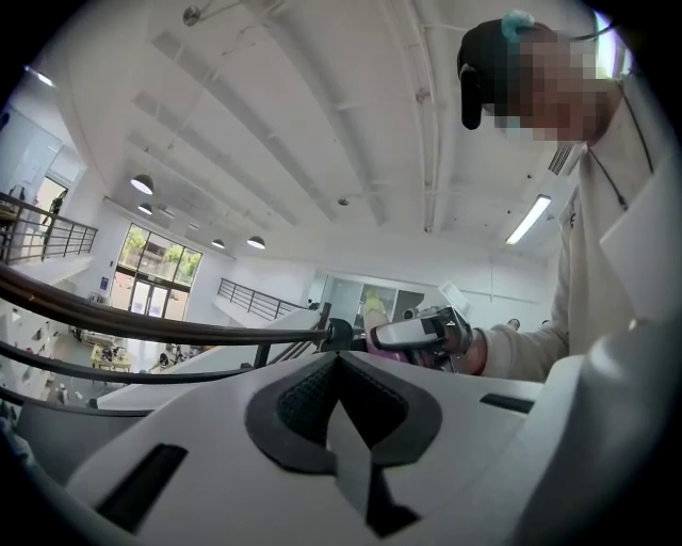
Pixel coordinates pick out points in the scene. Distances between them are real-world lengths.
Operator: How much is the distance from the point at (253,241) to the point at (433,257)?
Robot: 172.4 inches
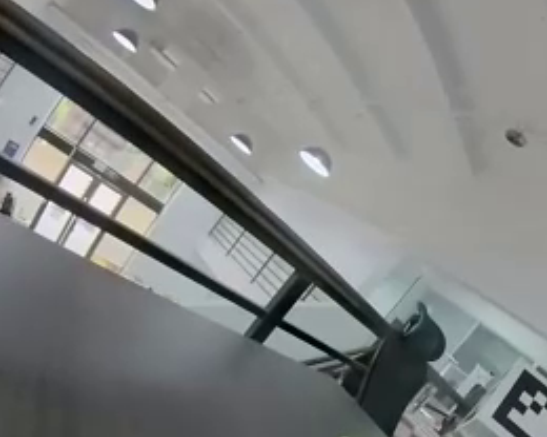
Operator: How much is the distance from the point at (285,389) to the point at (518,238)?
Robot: 150.9 inches
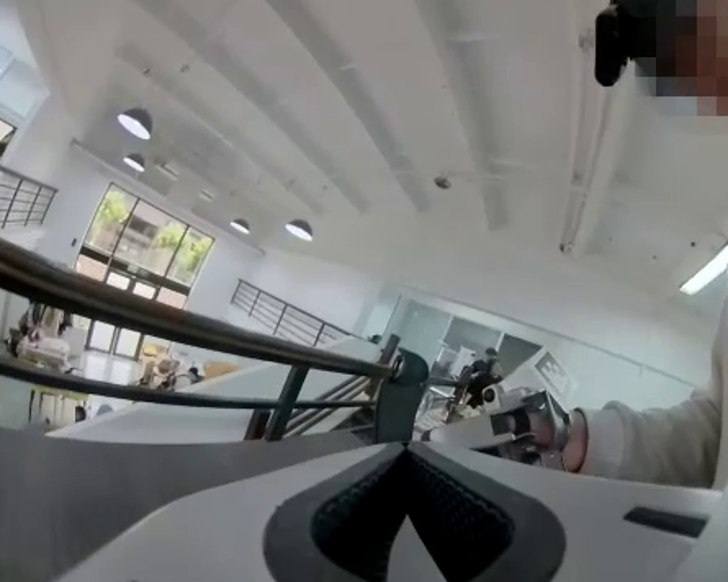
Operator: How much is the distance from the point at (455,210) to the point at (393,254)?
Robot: 53.9 inches
